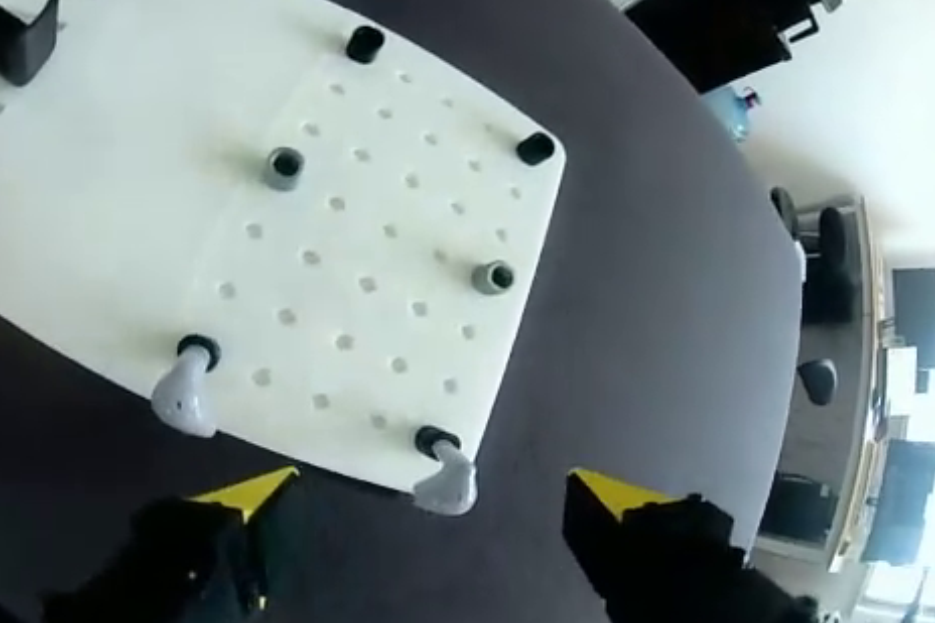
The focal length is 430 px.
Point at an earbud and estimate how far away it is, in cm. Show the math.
Location: (444, 484)
Opposite edges: (431, 474), (476, 497)
Size in the image = √((476 − 431)² + (497 − 474)²) = 51 px
Real size ≈ 1.4 cm
Distance = focal length × real size ÷ size in the image = 430 × 1.4 ÷ 51 = 11.8 cm
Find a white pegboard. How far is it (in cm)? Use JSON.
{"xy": [129, 79], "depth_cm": 9.8}
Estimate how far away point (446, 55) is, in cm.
16.1
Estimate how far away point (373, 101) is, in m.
0.139
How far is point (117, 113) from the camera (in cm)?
9.7
